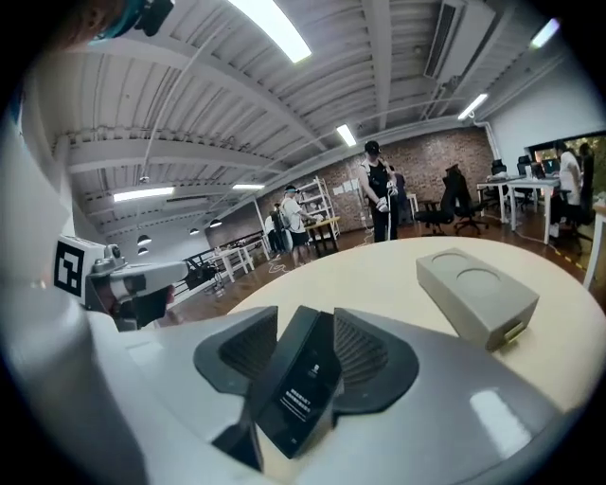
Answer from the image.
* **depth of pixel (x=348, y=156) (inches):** 155.5
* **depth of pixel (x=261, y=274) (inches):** 125.8
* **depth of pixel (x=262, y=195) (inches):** 211.6
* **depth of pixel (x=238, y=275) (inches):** 146.0
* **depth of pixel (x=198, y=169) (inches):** 109.7
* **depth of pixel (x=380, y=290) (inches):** 14.4
